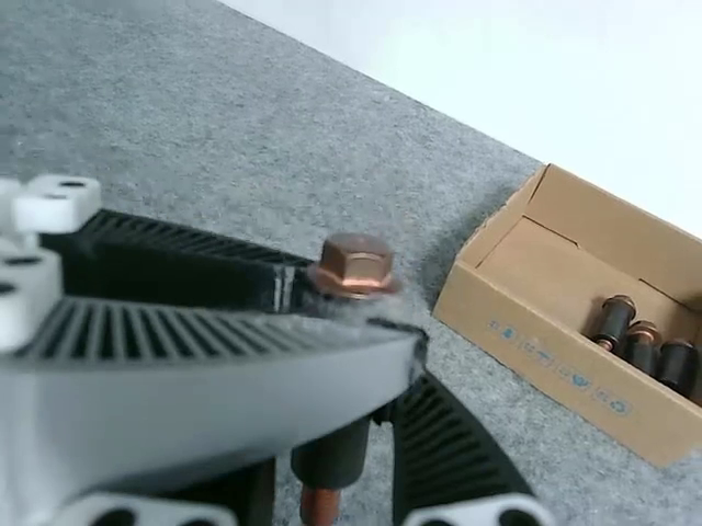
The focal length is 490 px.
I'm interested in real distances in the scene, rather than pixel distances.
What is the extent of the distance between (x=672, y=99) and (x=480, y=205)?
0.164 metres

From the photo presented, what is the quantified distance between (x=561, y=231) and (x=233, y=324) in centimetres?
35.4

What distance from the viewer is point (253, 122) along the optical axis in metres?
0.432

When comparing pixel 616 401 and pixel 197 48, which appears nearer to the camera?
pixel 616 401

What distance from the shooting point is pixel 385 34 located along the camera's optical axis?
0.498 meters

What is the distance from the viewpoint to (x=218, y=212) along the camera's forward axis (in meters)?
0.342

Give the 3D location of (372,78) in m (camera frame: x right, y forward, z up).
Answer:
(0.009, 0.533, 0.199)

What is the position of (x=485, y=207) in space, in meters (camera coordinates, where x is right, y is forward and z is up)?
(0.099, 0.404, 0.045)

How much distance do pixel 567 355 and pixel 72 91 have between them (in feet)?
1.410

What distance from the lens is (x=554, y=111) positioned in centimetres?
44.0

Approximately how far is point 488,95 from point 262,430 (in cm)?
45.5

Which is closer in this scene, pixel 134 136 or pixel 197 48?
pixel 134 136

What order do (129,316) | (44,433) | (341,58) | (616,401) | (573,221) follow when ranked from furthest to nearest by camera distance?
(341,58) → (573,221) → (616,401) → (129,316) → (44,433)

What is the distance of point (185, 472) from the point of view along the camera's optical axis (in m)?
0.069

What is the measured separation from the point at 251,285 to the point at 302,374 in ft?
0.150

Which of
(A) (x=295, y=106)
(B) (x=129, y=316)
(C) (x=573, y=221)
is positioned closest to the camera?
(B) (x=129, y=316)

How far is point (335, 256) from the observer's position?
0.115m

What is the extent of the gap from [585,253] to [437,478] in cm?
33.9

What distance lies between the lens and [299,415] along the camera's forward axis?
0.258ft

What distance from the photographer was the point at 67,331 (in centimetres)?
6.9

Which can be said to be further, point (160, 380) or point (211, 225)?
point (211, 225)

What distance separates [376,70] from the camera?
0.525 metres

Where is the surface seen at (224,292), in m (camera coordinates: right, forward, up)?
(-0.033, 0.116, -0.007)
